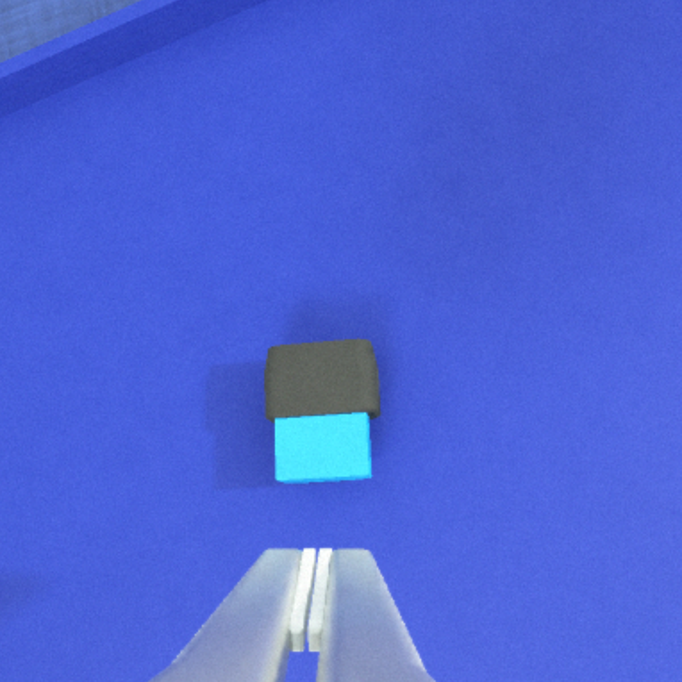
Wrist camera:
[INFO] the plug at (x=322, y=409) range from camera: 167 mm
[INFO] the tray at (x=522, y=302) depth from viewpoint: 181 mm
[INFO] point (x=295, y=366) vs point (x=33, y=259) nearer camera: Point (x=295, y=366)
[INFO] point (x=622, y=100) compared to point (x=449, y=563), nearer: Point (x=449, y=563)
[INFO] point (x=279, y=295) camera depth: 193 mm
[INFO] distance from camera to point (x=656, y=354): 172 mm
[INFO] sensor-to-point (x=591, y=545) distance: 162 mm
[INFO] dist the tray at (x=522, y=302) to the plug at (x=322, y=409): 61 mm
